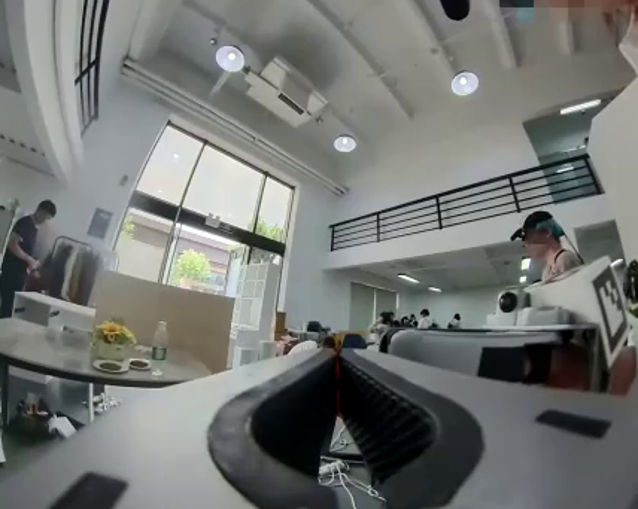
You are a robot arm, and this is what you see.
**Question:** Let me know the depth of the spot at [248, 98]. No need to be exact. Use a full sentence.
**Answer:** In camera coordinates, the spot at [248, 98] has a depth of 16 feet.

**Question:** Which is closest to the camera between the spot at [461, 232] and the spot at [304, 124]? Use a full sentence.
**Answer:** From the camera's viewpoint, the closer of the spot at [461, 232] and the spot at [304, 124] is the spot at [461, 232].

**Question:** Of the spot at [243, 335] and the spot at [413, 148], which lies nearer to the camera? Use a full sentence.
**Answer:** Comparing the spot at [243, 335] with the spot at [413, 148], the nearer to the camera is the spot at [243, 335].

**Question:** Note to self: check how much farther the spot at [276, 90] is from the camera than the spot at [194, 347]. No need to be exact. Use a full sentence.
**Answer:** Along the optical axis, the spot at [276, 90] is offset behind the spot at [194, 347] by 8 feet.

